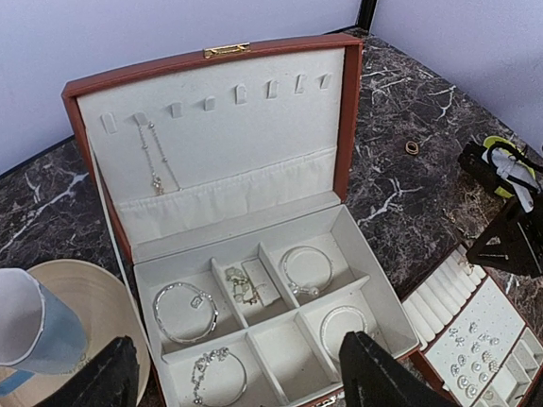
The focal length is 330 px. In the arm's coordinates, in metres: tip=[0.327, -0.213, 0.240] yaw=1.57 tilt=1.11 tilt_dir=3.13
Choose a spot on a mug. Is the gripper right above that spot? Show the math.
Mug: pixel (24, 330)
Spot straight below the gripper: (233, 388)
Error right in the picture ≈ -0.205 m
Error up in the picture ≈ 0.029 m
Picture right, in the arm's axes = (cos(yaw), sin(yaw)) = (cos(1.57), sin(1.57)) = (0.001, 1.000)
Picture up, in the arm's axes = (-sin(yaw), cos(yaw)) = (-1.000, 0.001)
Move = error right × picture right + error up × picture up = -0.205 × (0.001, 1.000) + 0.029 × (-1.000, 0.001) = (-0.029, -0.205) m
Goal = tip + move = (0.327, -0.213) + (-0.029, -0.205) = (0.298, -0.418) m
Length of the move = √((-0.029)² + (-0.205)²) = 0.207 m
Lined up (within 0.02 m)? 0.207 ≥ 0.02, so no
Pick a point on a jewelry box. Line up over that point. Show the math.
Jewelry box: pixel (216, 149)
Spot straight below the gripper: (233, 388)
Error right in the picture ≈ -0.015 m
Error up in the picture ≈ 0.176 m
Picture right, in the arm's axes = (cos(yaw), sin(yaw)) = (cos(1.57), sin(1.57)) = (0.001, 1.000)
Picture up, in the arm's axes = (-sin(yaw), cos(yaw)) = (-1.000, 0.001)
Move = error right × picture right + error up × picture up = -0.015 × (0.001, 1.000) + 0.176 × (-1.000, 0.001) = (-0.176, -0.015) m
Goal = tip + move = (0.327, -0.213) + (-0.176, -0.015) = (0.151, -0.228) m
Length of the move = √((-0.176)² + (-0.015)²) = 0.177 m
Lined up before the move (within 0.02 m)? 0.177 ≥ 0.02, so no
